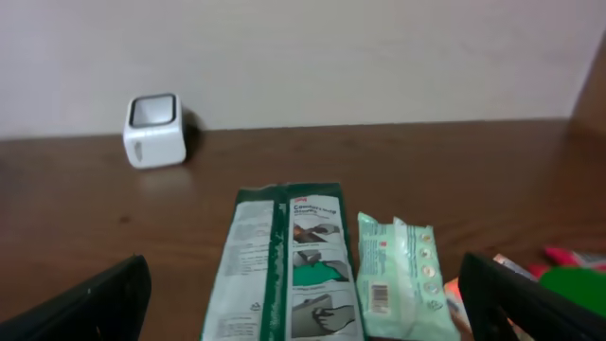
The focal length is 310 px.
Query: Distance from the jaw tips to the pale green wipes pack @ <398, 276> along the approach axis?
1. 6.9 centimeters
2. 14.1 centimeters
3. 28.9 centimeters
Result: 2
Query: Distance from the jaw tips to the long green-and-white package @ <285, 260> along the approach axis?
1. 16.1 centimeters
2. 33.6 centimeters
Result: 1
Query: What's the horizontal offset of the pale green wipes pack @ <398, 276> from the tool tip in this view?
1. 8.8 centimeters to the right
2. 8.8 centimeters to the left
Result: 1
Query: How far should the hand move laterally to line up with the long green-and-white package @ <285, 260>?
Result: 1.5 centimeters to the left.
